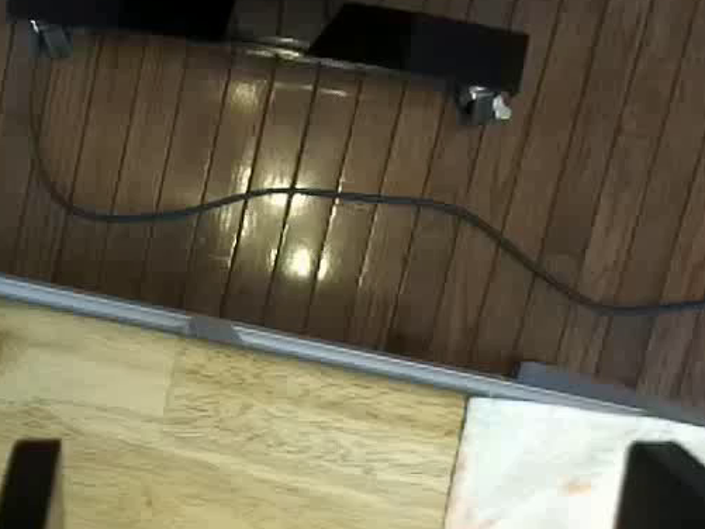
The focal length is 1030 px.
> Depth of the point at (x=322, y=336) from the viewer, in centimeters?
137.7 cm.
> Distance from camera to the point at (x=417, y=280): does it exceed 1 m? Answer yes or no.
Yes.
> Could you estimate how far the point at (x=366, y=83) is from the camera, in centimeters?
137.2 cm.
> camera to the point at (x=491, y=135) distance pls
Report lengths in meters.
1.399 m.
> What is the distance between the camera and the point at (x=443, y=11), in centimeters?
138.4 cm.
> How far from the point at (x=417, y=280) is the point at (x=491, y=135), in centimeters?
20.5 cm.
